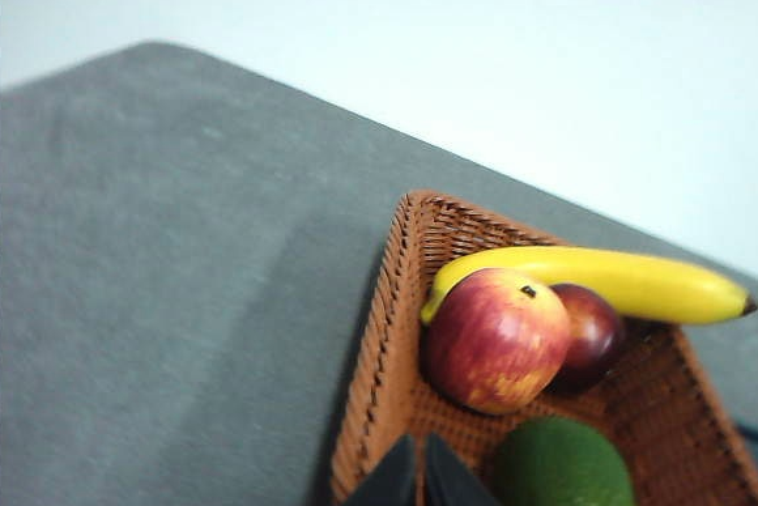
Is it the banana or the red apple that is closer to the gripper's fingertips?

The red apple.

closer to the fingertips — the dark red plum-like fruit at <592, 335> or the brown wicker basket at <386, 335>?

The brown wicker basket.

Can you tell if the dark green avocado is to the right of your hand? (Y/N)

Y.

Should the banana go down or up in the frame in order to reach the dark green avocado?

Down.

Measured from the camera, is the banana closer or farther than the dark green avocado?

Farther.

